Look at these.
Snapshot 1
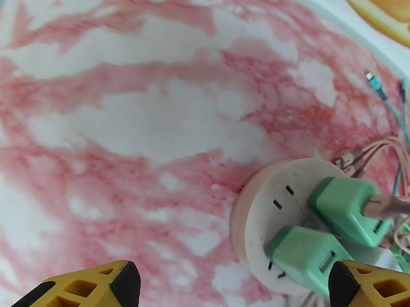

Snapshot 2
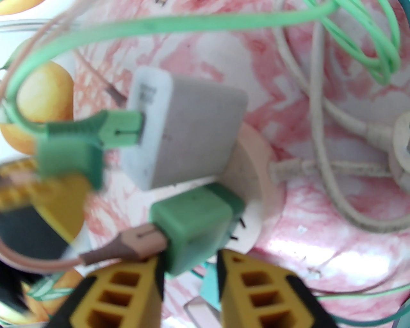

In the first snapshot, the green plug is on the right.
